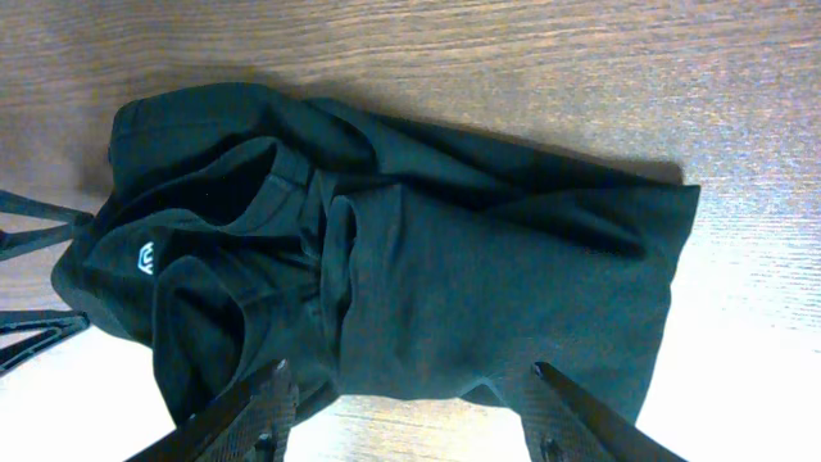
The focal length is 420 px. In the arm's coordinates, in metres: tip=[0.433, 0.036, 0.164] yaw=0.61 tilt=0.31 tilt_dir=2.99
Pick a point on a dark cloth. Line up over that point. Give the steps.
Dark cloth: at (412, 256)
Spot straight below the gripper: (463, 244)
Offset right in the picture ~ -0.027 m
Offset up in the picture ~ -0.008 m
Picture right, in the arm's axes = (cos(yaw), sin(yaw)) = (cos(0.61), sin(0.61)) = (0.820, 0.573)
Picture up, in the arm's axes = (-sin(yaw), cos(yaw)) = (-0.573, 0.820)
Move = offset right * picture right + offset up * picture up = -0.027 * (0.820, 0.573) + (-0.008) * (-0.573, 0.820) = (-0.018, -0.022) m
Goal = tip + move = (0.433, 0.036) + (-0.018, -0.022) = (0.415, 0.014) m
Distance to move = sqrt((-0.018)**2 + (-0.022)**2) = 0.028 m
Lined up before moving (within 0.02 m)? 0.028 >= 0.02, so no
